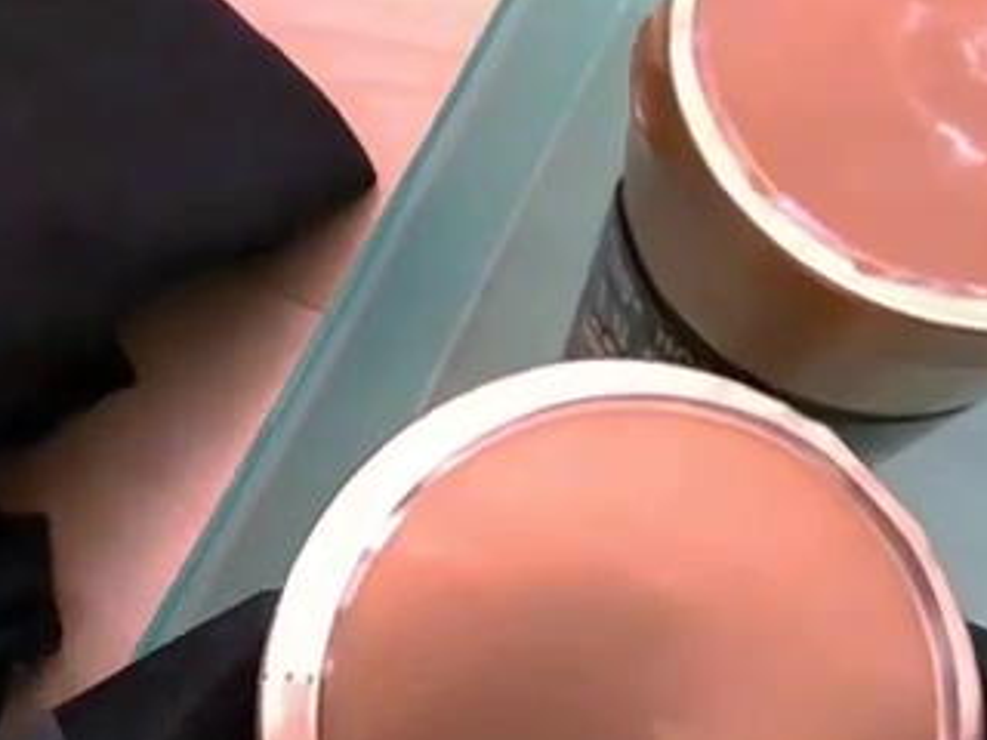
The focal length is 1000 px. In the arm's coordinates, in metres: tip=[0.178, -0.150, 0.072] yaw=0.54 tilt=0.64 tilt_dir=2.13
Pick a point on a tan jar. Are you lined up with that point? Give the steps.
Tan jar: at (621, 713)
Where the gripper would land, going straight down: (579, 624)
Error right in the image ≈ 0.001 m
Error up in the image ≈ -0.011 m
Image right, in the arm's axes = (cos(yaw), sin(yaw)) = (cos(0.54), sin(0.54)) = (0.858, 0.514)
Image up, in the arm's axes = (-sin(yaw), cos(yaw)) = (-0.514, 0.858)
Move = error right * image right + error up * image up = 0.001 * (0.858, 0.514) + (-0.011) * (-0.514, 0.858) = (0.007, -0.009) m
New position = tip + move = (0.178, -0.150) + (0.007, -0.009) = (0.185, -0.159) m
Distance to move = sqrt(0.007^2 + (-0.009)^2) = 0.011 m
Lined up (within 0.02 m)? 0.011 < 0.02, so yes
